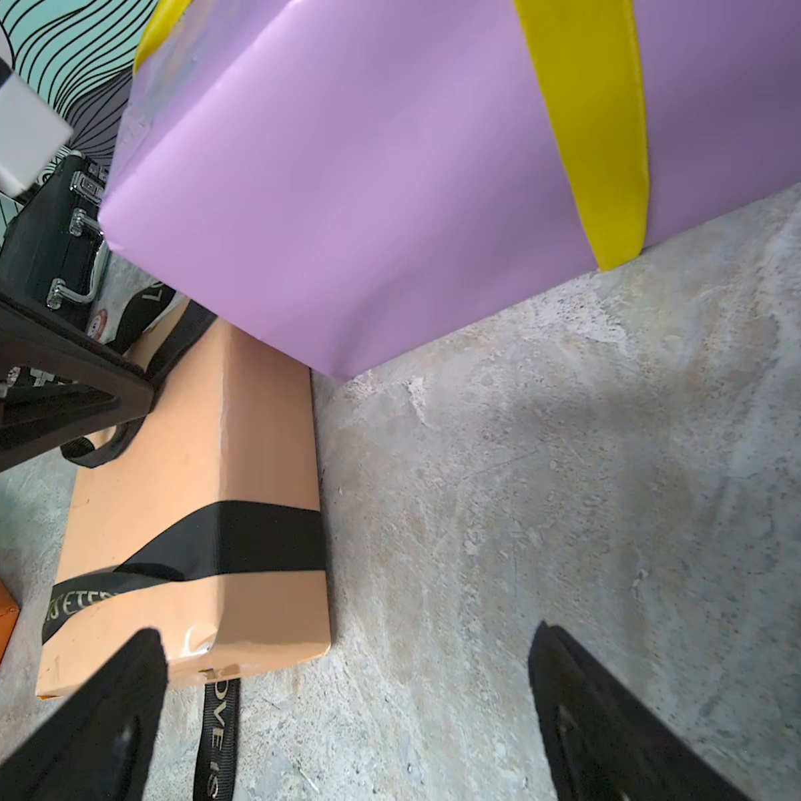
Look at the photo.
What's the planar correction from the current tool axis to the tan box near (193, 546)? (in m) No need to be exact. 0.06 metres left, 0.04 metres down
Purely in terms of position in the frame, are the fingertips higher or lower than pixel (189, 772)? Higher
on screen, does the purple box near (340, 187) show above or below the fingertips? Above
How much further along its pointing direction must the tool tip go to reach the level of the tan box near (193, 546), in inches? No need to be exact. About 3 inches
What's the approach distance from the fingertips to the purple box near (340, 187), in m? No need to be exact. About 0.08 metres
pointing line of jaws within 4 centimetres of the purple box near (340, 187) No
